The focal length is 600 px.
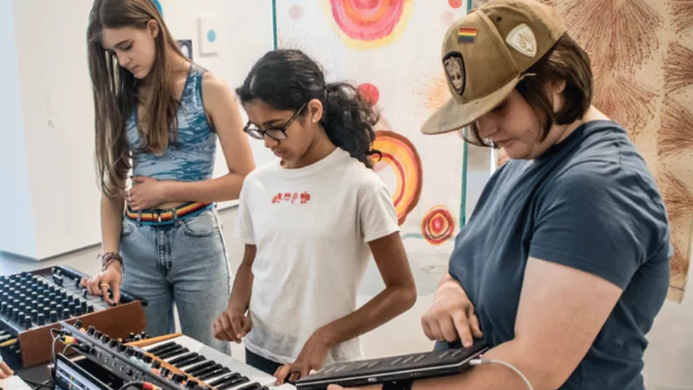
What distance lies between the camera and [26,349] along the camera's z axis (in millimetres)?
1446

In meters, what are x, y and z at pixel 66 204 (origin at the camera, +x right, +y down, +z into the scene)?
(-2.18, 0.07, 4.67)

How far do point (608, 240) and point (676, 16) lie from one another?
186cm

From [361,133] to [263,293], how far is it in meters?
0.49

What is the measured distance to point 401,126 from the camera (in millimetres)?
2915

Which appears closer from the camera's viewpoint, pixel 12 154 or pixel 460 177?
pixel 460 177

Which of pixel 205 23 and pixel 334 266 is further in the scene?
pixel 205 23

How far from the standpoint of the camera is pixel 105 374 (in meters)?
1.31

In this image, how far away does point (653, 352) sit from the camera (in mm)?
3347

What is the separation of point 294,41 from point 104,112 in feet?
3.99

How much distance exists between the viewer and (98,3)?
171cm

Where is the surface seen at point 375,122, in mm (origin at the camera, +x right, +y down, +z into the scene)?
(80, -203, 1692)

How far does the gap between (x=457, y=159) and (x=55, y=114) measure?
3.18 m

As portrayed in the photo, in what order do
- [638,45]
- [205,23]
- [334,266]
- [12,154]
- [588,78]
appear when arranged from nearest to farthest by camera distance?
[588,78]
[334,266]
[638,45]
[12,154]
[205,23]

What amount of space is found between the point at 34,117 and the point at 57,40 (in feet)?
1.96

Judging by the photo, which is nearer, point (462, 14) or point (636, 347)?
point (636, 347)

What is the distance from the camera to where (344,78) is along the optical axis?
287 cm

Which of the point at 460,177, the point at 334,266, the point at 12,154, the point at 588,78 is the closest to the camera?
the point at 588,78

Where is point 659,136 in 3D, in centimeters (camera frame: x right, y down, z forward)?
(124, -23, 239)

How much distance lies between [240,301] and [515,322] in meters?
0.97

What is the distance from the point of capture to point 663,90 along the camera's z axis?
2325mm

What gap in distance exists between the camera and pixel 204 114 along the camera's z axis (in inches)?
68.8

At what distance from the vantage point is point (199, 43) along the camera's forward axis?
19.2ft
